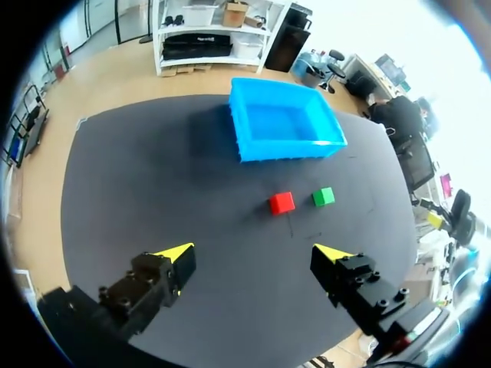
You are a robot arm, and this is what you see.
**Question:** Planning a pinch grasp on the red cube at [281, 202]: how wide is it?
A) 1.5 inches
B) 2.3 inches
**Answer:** A)

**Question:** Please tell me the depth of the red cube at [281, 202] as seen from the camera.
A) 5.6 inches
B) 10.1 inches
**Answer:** B)

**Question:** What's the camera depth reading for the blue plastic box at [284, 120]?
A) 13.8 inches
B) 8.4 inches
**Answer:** A)

